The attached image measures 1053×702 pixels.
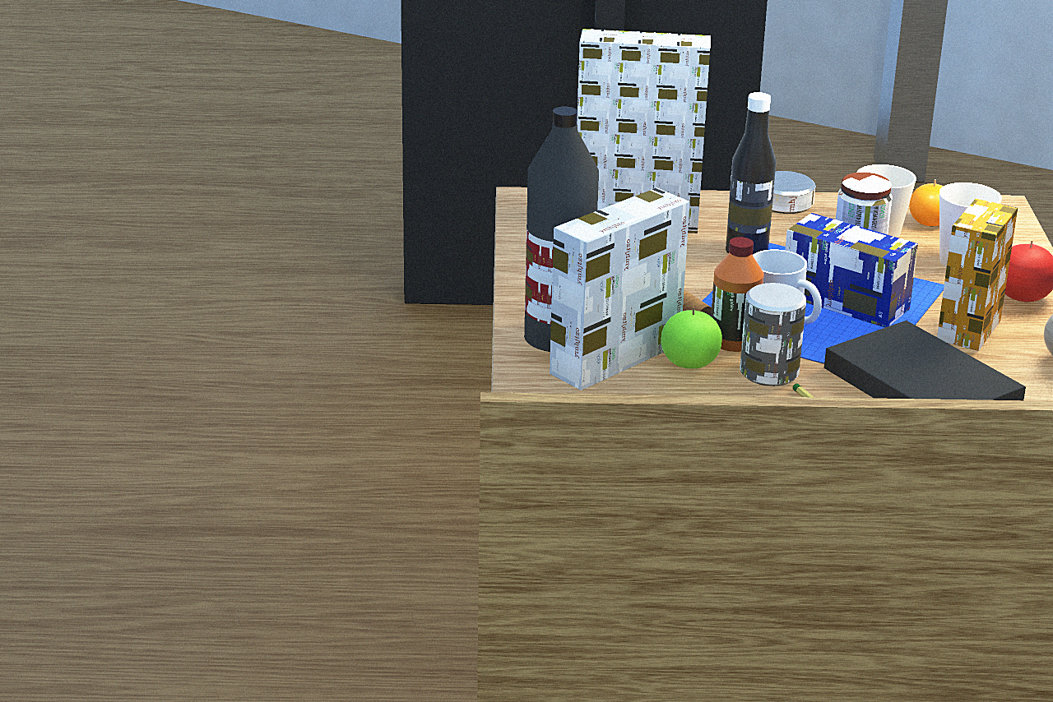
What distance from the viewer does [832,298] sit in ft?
8.541

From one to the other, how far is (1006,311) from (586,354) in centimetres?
61.5

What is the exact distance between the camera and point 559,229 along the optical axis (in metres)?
2.348

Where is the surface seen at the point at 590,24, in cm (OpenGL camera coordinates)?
(13.0, 66.7, -401.2)

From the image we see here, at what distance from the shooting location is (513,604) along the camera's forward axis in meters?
2.210

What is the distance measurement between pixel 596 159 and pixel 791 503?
793mm

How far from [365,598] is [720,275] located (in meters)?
1.151

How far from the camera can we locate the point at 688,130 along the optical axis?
2745 mm

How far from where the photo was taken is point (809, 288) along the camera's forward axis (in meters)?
2.511

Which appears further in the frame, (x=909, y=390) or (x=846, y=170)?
(x=846, y=170)

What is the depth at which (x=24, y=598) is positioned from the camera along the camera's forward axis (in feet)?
10.966

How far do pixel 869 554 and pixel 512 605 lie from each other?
15.81 inches

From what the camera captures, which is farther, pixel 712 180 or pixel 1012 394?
pixel 712 180

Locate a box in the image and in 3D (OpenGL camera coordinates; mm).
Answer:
(644, 113), at (164, 332, -2740)

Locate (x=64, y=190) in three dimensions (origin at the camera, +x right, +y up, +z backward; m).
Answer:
(-1.131, 0.394, -4.816)

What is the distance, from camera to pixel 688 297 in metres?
2.583

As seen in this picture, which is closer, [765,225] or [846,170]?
[765,225]

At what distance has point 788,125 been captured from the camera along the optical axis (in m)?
5.281
